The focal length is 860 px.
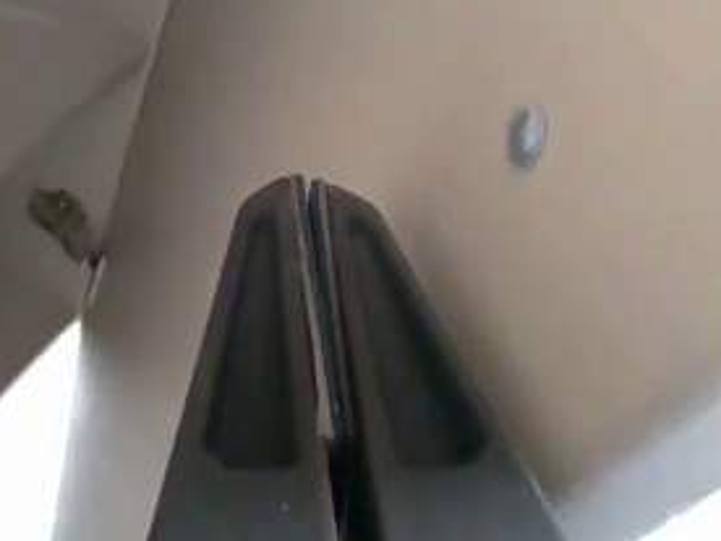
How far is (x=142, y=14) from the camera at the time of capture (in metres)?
0.481

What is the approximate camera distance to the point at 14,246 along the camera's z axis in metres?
0.648

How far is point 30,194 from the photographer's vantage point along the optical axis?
605mm

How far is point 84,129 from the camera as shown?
54.4 cm

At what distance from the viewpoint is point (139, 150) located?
1.672ft

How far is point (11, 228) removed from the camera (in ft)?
2.087

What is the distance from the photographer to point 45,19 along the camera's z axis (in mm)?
480

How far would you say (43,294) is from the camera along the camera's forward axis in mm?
674

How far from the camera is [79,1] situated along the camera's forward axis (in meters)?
0.490
